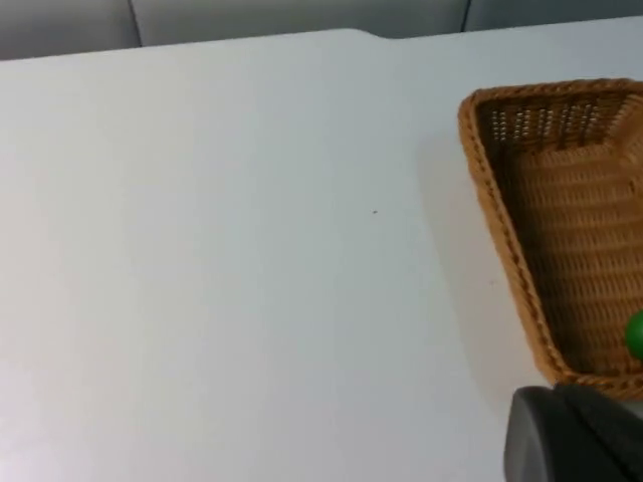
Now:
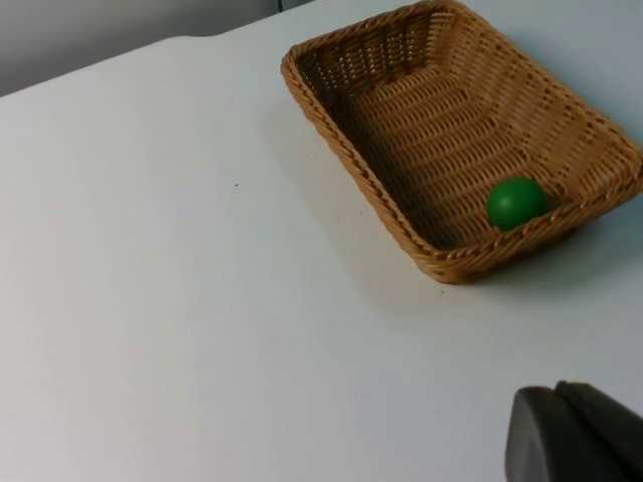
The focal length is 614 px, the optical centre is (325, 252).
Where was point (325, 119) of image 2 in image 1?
[489, 183]
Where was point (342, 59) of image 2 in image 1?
[520, 114]
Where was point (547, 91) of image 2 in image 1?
out of view
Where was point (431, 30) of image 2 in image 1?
[621, 110]
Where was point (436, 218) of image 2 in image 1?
[569, 317]
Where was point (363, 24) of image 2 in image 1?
[554, 86]
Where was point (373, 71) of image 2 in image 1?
[546, 134]
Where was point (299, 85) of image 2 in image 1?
[473, 137]
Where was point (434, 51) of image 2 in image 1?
[616, 131]
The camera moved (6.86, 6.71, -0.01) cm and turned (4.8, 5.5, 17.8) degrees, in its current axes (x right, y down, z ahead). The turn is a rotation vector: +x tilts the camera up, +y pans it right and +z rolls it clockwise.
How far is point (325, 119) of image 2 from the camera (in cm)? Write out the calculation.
In image 1: (489, 183)
Lens distortion: small
Without the rotation = (489, 183) rotated by (-4.8, -5.5, -17.8) degrees = (407, 198)
Disparity in x = 407 - 325 = 82 px
Pixels from centre = 407 - 325 = 82 px
Depth = (focal length * move right - pixels from centre * move ahead) / disparity = (614 * 6.86 - 82 * (-0.01)) / 82 = (4212.04 - (-0.82)) / 82 = 4212.86 / 82 = 51.4 cm
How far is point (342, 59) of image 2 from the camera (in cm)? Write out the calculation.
In image 1: (520, 114)
Lens distortion: small
Without the rotation = (520, 114) rotated by (-4.8, -5.5, -17.8) degrees = (414, 127)
Disparity in x = 414 - 342 = 72 px
Pixels from centre = 414 - 325 = 89 px
Depth = (focal length * move right - pixels from centre * move ahead) / disparity = (614 * 6.86 - 89 * (-0.01)) / 72 = (4212.04 - (-0.89)) / 72 = 4212.93 / 72 = 58.5 cm
